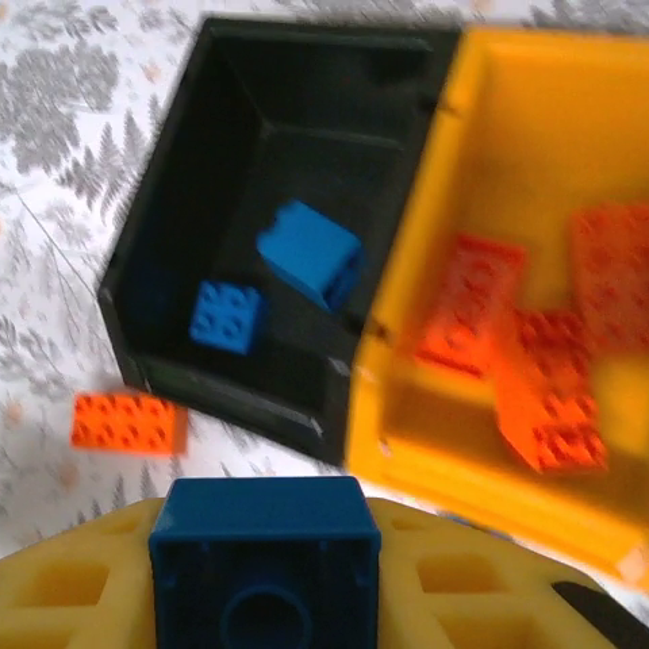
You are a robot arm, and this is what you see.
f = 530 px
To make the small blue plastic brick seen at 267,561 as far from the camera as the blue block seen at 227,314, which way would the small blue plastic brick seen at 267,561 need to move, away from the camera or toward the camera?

away from the camera

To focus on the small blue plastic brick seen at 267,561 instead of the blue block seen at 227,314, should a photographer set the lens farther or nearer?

nearer

